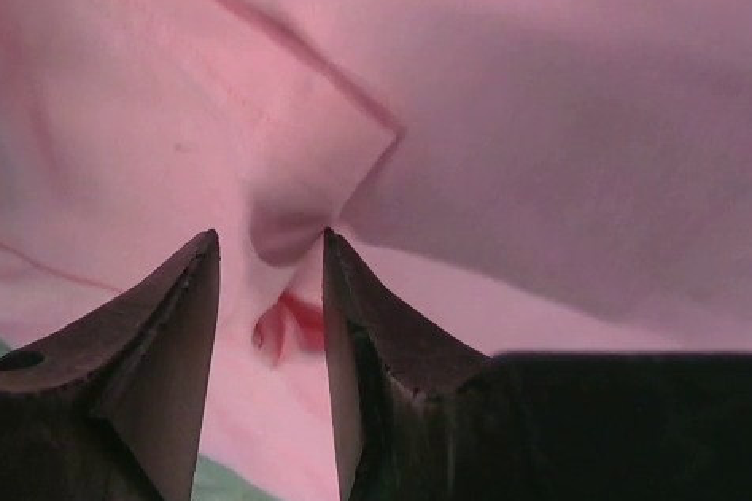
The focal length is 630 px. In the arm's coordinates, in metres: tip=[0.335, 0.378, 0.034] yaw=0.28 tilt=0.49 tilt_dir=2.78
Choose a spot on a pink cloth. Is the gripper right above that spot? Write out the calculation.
Pink cloth: pixel (466, 29)
Spot straight below the gripper: (295, 209)
Error right in the picture ≈ 0.035 m
Error up in the picture ≈ 0.054 m
Picture right, in the arm's axes = (cos(yaw), sin(yaw)) = (cos(0.28), sin(0.28)) = (0.961, 0.276)
Picture up, in the arm's axes = (-sin(yaw), cos(yaw)) = (-0.276, 0.961)
Move = error right * picture right + error up * picture up = 0.035 * (0.961, 0.276) + 0.054 * (-0.276, 0.961) = (0.019, 0.062) m
Target = tip + move = (0.335, 0.378) + (0.019, 0.062) = (0.354, 0.440) m
Distance to move = sqrt(0.019^2 + 0.062^2) = 0.065 m
Lined up (within 0.02 m)? 0.065 >= 0.02, so no
